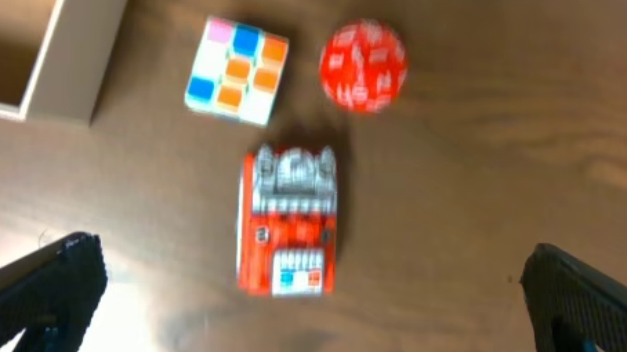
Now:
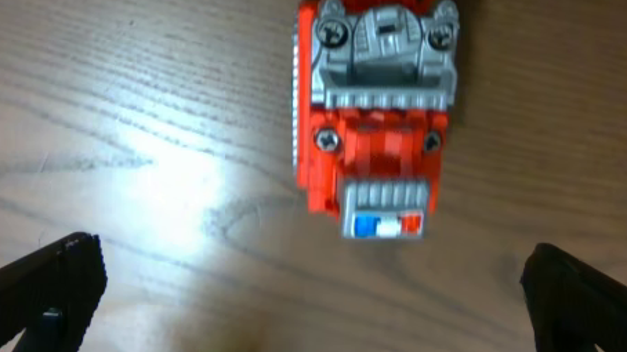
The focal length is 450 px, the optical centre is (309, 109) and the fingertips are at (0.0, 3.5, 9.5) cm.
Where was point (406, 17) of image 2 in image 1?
[306, 159]
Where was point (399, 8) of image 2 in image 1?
[301, 155]
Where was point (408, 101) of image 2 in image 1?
[309, 206]
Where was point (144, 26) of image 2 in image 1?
[138, 178]
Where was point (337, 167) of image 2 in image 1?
[268, 253]
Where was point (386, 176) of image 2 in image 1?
[297, 251]
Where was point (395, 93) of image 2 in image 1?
[301, 199]
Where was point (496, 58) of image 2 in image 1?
[367, 197]
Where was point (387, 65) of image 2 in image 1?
[296, 189]
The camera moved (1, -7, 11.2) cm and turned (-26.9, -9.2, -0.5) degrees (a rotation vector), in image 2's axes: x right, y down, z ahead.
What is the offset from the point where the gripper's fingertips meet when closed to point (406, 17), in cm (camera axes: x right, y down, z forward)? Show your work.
In image 1: (306, 159)
Lens distortion: small
With the camera's turn undone = (306, 159) rotated by (26.9, 9.2, 0.5) degrees = (383, -61)
Disparity in y = -61 − 17 = -78 px
Pixels from centre = -61 − 109 = -170 px
Depth = (focal length × move down − pixels from centre × move ahead) / disparity = (450 × (-7) − (-170) × 11.2) / (-78) = (-3150 − (-1904)) / (-78) = -1246 / (-78) = 16.0 cm
Right of the camera = (x − centre x) × depth / focal length = (406 − 309) × 16.0 / 450 = 3.4 cm
Down from the camera = (y − centre y) × depth / focal length = (17 − 109) × 16.0 / 450 = -3.3 cm
From the fingertips = (right, down, depth) − fingertips = (3.4, -3.3, 16.0) − (0.0, 3.5, 9.5) = (3.4, -6.8, 6.5) cm
If I closed now, would that point be between the fingertips? no
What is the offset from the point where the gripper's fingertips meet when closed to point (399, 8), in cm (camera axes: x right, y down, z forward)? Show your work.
In image 1: (301, 155)
Lens distortion: small
With the camera's turn undone = (301, 155) rotated by (26.9, 9.2, 0.5) degrees = (378, -65)
Disparity in y = -65 − 8 = -73 px
Pixels from centre = -65 − 109 = -174 px
Depth = (focal length × move down − pixels from centre × move ahead) / disparity = (450 × (-7) − (-174) × 11.2) / (-73) = (-3150 − (-1948.8)) / (-73) = -1201.2 / (-73) = 16.5 cm
Right of the camera = (x − centre x) × depth / focal length = (399 − 309) × 16.5 / 450 = 3.3 cm
Down from the camera = (y − centre y) × depth / focal length = (8 − 109) × 16.5 / 450 = -3.7 cm
From the fingertips = (right, down, depth) − fingertips = (3.3, -3.7, 16.5) − (0.0, 3.5, 9.5) = (3.3, -7.2, 7.0) cm
If I closed now, would that point be between the fingertips? no
